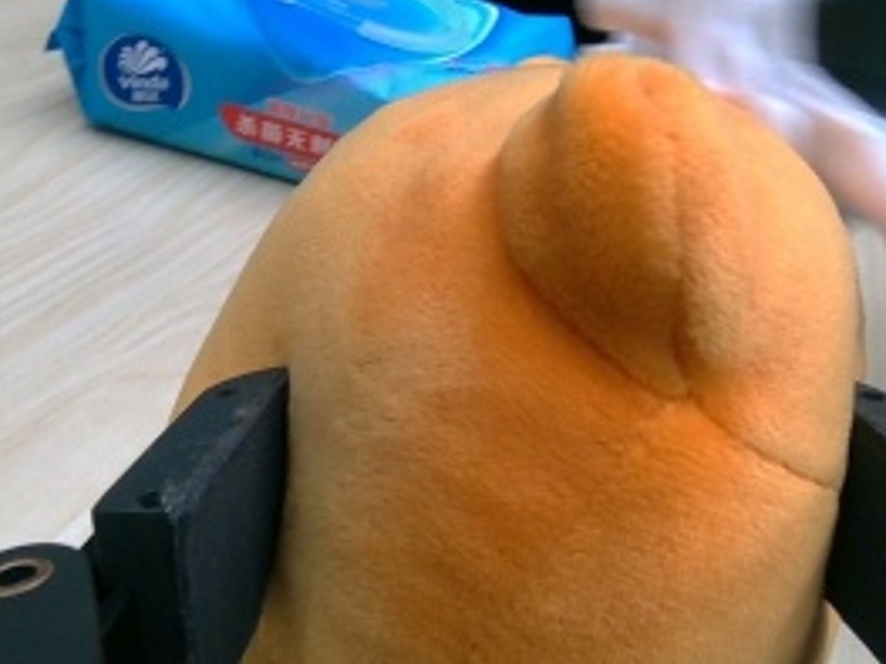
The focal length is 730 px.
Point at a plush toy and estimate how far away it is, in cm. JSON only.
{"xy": [547, 291], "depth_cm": 7.2}
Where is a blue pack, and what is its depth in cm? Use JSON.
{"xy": [237, 58], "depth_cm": 26.8}
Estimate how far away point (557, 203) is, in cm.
6.9
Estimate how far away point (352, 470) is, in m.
0.076
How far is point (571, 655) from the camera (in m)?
0.068
